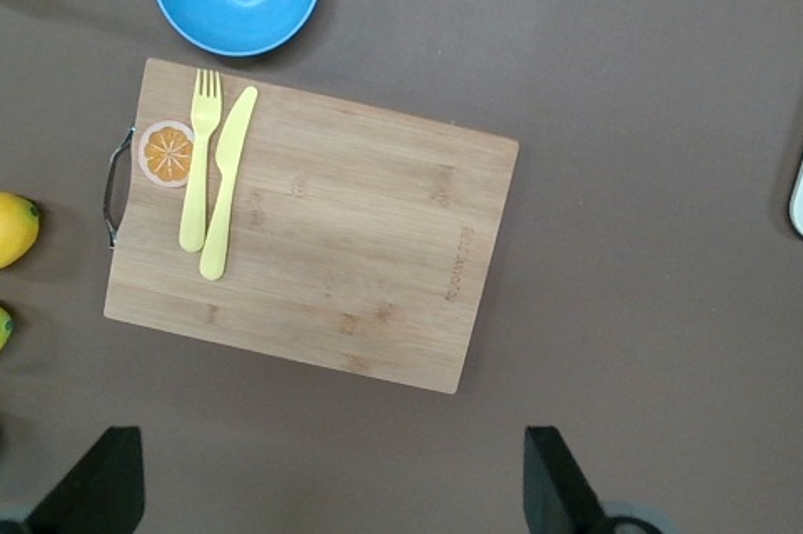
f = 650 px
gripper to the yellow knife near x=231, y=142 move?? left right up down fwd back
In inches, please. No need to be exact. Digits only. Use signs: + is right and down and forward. [-5, -3, +16]
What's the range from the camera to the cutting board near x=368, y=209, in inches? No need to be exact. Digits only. 22
